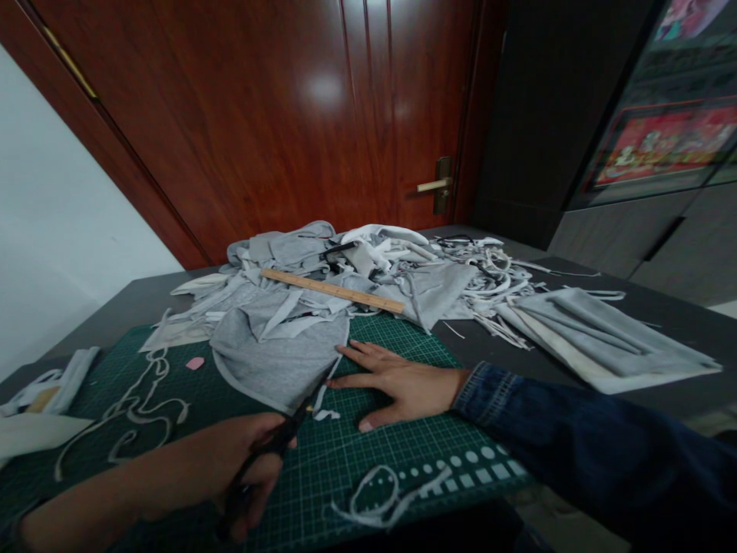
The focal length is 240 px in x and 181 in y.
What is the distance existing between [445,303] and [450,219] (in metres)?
0.61

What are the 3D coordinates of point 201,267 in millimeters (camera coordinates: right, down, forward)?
(-559, -41, 768)

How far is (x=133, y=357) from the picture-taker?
0.39 meters

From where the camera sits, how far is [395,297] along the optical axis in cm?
44.8

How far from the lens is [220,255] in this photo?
76.7 centimetres

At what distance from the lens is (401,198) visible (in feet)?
2.73

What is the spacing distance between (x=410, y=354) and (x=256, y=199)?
2.291ft

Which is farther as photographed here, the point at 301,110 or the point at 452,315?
the point at 301,110

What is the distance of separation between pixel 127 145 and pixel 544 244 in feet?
3.62

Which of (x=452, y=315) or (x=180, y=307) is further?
(x=180, y=307)

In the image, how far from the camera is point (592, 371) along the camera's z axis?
1.057 feet

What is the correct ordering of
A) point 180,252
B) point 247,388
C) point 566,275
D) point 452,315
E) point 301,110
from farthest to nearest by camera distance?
point 180,252 → point 301,110 → point 566,275 → point 452,315 → point 247,388

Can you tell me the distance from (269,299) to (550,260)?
0.66 metres

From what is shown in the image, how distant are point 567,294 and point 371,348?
0.36 meters

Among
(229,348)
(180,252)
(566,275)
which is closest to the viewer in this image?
(229,348)

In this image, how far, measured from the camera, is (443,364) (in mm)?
358

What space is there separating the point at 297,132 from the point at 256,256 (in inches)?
18.43

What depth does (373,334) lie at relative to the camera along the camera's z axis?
421 mm

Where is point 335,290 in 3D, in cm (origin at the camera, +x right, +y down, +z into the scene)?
(-6.5, 3.7, 46.5)

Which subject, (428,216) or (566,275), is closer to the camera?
(566,275)

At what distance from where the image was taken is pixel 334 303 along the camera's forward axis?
1.448 feet

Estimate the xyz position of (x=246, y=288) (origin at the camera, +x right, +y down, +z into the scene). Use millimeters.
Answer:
(-265, 36, 506)

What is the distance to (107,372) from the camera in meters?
0.36
